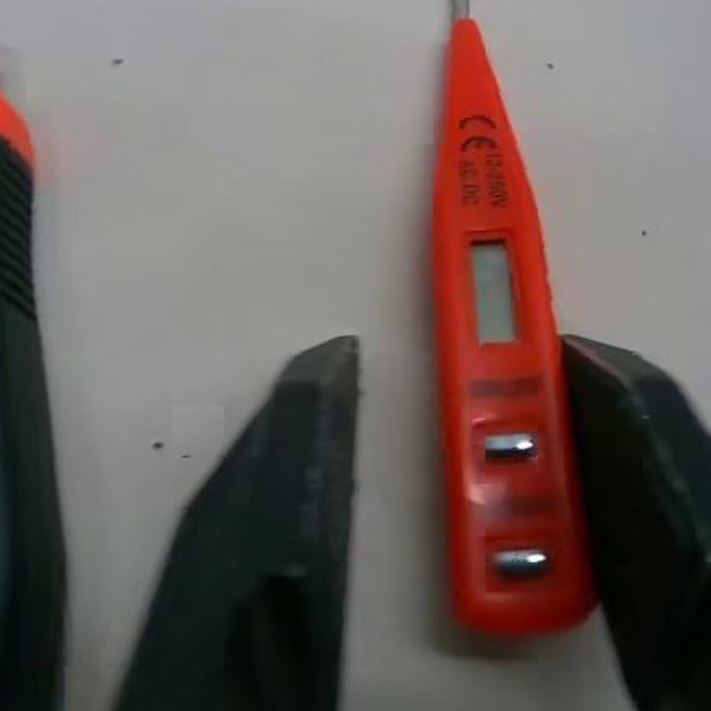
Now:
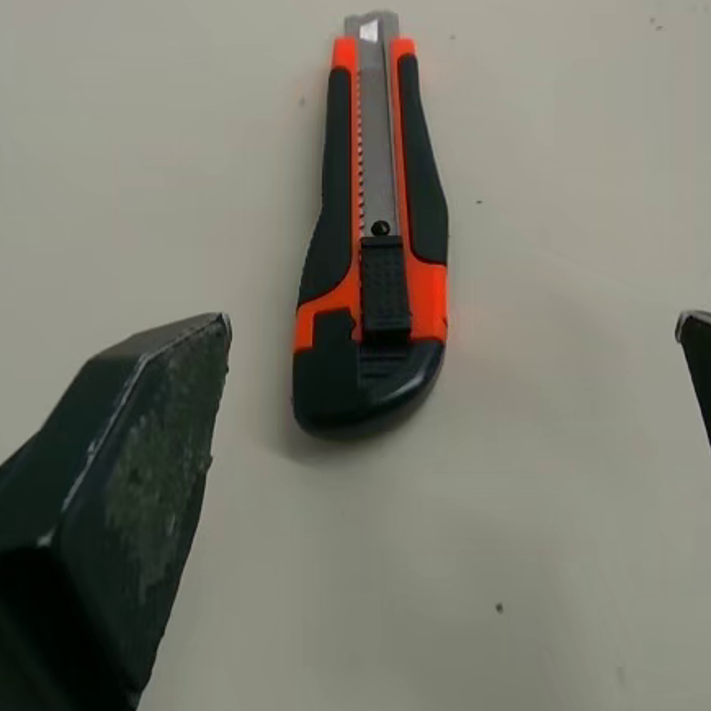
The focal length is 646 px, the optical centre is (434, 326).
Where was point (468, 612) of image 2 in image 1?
out of view
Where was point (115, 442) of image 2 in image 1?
on the gripper
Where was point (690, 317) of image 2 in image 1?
on the gripper
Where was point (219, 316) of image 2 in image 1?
on the gripper
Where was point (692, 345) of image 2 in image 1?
on the gripper
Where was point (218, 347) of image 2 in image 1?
on the gripper
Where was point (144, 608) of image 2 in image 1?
on the gripper
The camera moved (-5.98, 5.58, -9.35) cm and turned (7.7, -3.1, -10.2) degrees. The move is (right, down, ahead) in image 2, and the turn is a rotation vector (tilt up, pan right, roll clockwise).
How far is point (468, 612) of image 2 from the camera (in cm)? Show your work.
In image 1: out of view, so can't triangulate
Estimated depth ≈ 13.3 cm
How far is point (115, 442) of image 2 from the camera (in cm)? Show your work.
In image 1: it moves with the camera, so can't triangulate
Estimated depth ≈ 6.2 cm
